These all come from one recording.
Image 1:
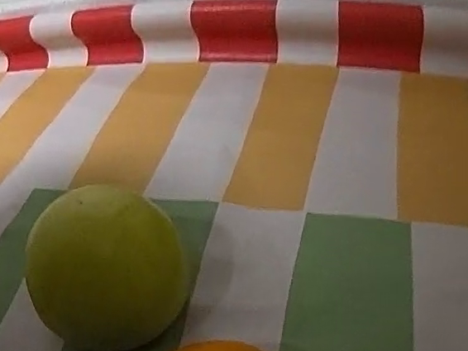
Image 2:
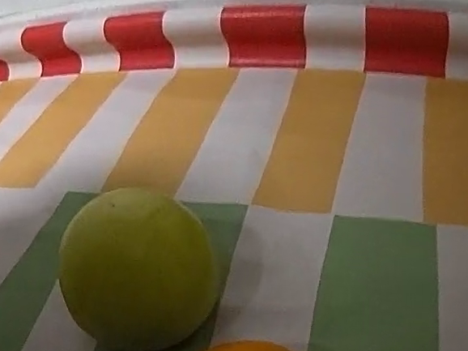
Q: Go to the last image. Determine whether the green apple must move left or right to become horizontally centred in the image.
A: Right.
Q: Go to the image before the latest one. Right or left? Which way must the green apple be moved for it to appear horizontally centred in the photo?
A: Right.
